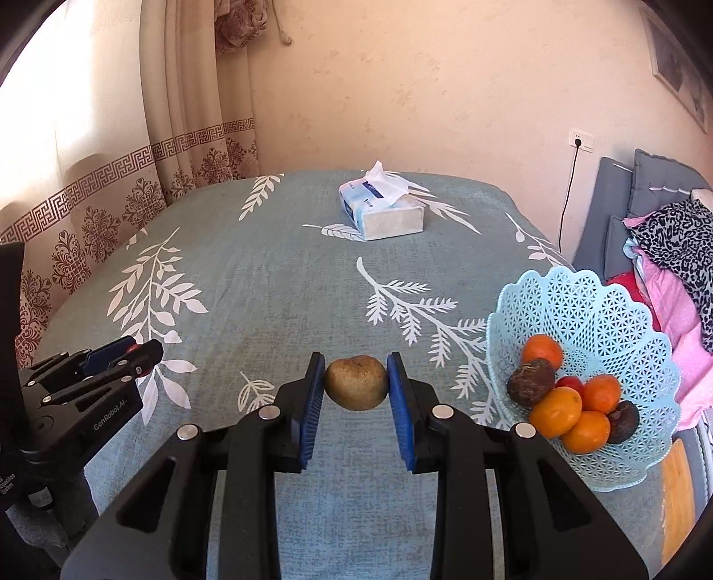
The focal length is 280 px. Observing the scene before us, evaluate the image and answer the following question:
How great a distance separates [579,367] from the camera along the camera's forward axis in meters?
0.189

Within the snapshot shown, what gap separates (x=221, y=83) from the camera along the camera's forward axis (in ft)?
2.517

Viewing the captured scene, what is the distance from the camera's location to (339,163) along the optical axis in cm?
107.1

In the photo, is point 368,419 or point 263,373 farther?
point 263,373

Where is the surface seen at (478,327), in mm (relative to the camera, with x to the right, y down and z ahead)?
(123, 34, 250)

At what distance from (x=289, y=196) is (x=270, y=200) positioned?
0.125 ft

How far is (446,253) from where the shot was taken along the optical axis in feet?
1.132

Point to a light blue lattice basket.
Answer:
(593,312)

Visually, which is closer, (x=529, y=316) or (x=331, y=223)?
(x=529, y=316)

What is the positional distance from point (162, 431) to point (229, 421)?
6.7cm

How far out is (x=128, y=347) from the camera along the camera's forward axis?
164mm

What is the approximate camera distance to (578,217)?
3.541 feet

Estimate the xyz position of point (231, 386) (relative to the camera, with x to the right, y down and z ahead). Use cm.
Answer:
(-10.4, 8.0, 20.9)

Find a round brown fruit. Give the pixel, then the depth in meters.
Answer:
(355, 388), 0.104 meters

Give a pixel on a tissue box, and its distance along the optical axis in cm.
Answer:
(381, 212), 35.0 cm

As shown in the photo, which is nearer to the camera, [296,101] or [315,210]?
[315,210]

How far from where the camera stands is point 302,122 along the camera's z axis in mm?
965

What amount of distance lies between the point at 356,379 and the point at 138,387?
24.0cm

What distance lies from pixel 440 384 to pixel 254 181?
540 millimetres

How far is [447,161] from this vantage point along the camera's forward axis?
1023mm
